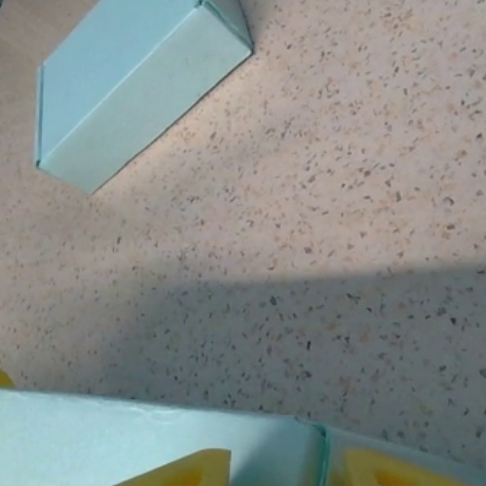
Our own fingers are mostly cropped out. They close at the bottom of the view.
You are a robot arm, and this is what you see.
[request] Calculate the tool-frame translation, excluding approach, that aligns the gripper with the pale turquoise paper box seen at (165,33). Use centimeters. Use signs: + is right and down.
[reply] (-6.5, -5.2)
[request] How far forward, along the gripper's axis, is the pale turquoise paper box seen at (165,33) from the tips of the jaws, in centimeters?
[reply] 25.8
